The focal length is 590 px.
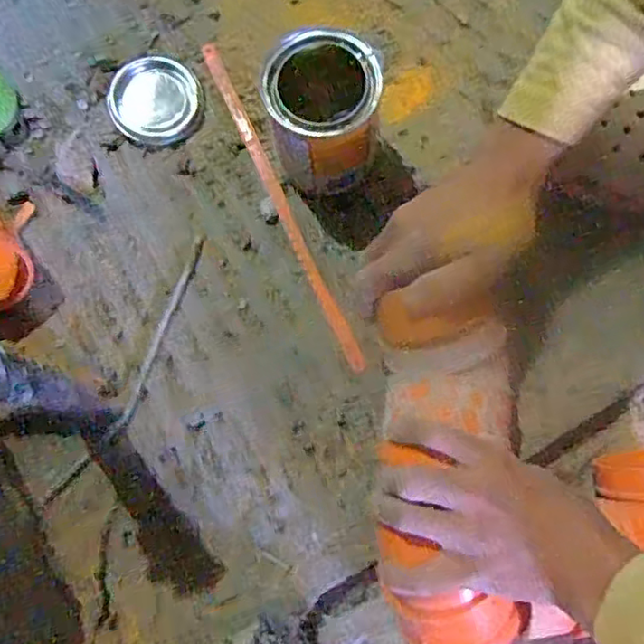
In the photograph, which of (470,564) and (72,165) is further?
(72,165)

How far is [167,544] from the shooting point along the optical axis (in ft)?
1.49

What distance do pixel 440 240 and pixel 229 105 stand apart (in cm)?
21.6

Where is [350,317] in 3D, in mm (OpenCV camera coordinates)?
(23, -3, 480)

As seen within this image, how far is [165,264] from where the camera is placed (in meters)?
0.49

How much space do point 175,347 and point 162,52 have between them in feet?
0.85

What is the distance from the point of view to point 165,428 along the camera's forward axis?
46.9 cm

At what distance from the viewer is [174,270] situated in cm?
48.9

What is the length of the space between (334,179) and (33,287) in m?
0.26

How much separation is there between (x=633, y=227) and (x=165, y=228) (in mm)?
381

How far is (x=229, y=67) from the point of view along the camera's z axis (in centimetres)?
51.7

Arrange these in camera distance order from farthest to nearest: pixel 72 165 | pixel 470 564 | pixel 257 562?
pixel 72 165
pixel 257 562
pixel 470 564

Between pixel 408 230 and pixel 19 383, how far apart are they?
332 millimetres

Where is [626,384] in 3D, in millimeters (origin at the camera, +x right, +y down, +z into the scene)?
(248, 51, 483)

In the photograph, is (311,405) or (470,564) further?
(311,405)

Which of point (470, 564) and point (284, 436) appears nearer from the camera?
point (470, 564)

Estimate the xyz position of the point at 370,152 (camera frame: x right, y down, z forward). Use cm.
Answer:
(4.1, -14.5, 50.8)

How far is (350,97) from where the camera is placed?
41.8 cm

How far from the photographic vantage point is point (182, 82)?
1.673ft

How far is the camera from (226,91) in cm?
51.3

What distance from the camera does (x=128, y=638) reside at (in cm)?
42.7

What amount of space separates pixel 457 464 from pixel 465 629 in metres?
0.11

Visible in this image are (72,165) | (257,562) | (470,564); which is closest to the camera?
(470,564)
